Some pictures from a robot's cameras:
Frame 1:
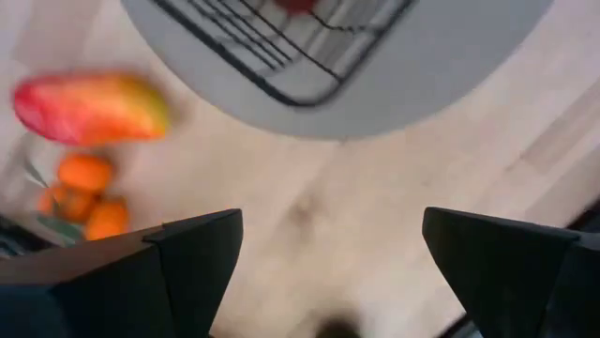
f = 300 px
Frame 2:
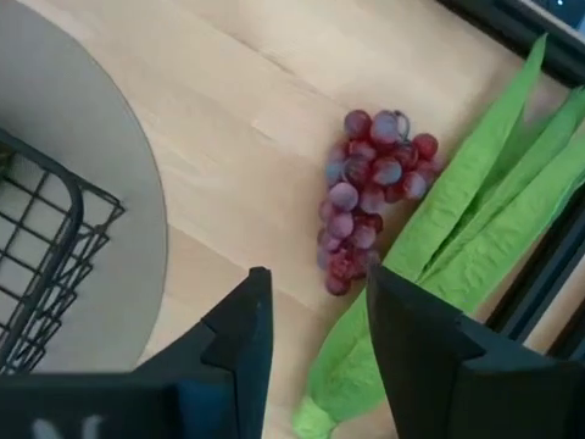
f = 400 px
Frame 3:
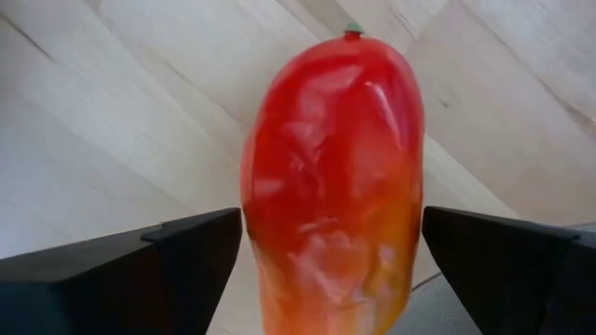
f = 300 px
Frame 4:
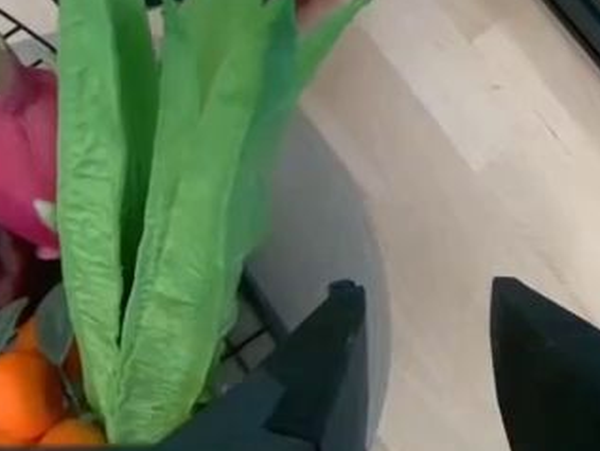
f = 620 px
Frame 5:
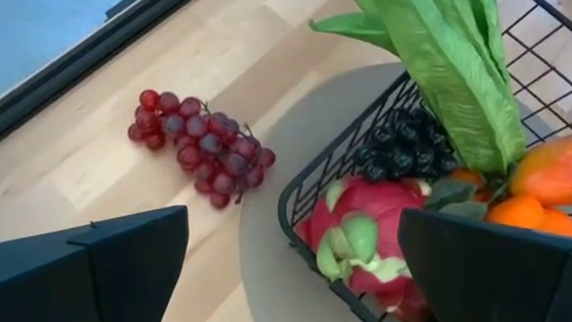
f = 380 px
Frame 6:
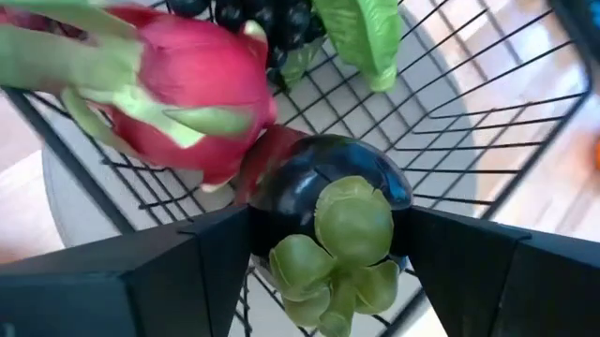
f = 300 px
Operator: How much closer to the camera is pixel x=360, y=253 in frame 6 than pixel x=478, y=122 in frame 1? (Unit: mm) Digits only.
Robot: 191
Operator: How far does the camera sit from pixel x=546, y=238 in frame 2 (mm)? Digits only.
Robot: 312
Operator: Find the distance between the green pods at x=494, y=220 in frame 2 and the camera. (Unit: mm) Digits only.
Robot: 257
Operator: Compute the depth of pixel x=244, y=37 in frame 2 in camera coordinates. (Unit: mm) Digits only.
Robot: 281
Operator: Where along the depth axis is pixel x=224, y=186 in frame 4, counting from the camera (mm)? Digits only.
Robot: 176
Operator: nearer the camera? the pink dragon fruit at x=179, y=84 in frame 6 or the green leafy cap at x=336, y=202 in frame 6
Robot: green leafy cap
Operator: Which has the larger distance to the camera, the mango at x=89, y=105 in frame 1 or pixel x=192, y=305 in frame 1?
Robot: mango at x=89, y=105 in frame 1
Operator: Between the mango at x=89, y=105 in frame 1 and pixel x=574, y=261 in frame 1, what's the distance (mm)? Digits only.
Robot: 286
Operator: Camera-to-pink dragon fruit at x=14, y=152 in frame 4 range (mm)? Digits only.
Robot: 295
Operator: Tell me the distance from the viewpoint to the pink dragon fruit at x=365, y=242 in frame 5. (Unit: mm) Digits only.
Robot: 224
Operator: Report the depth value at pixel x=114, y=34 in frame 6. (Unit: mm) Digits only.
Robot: 108
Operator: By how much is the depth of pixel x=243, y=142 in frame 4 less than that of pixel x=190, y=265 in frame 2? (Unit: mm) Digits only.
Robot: 127
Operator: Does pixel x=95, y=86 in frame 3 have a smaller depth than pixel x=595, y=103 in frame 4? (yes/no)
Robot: yes
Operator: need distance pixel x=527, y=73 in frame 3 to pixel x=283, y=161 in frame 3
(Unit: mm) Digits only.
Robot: 115
